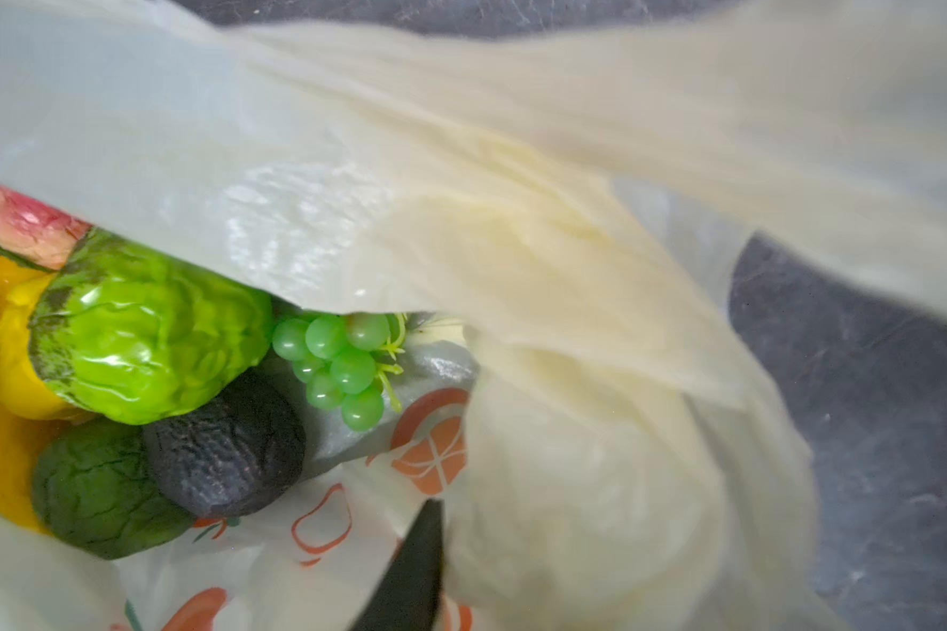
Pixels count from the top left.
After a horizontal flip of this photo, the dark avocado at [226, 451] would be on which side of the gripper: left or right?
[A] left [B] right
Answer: [B]
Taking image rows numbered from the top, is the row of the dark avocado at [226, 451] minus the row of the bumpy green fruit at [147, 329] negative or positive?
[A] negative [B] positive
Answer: [B]
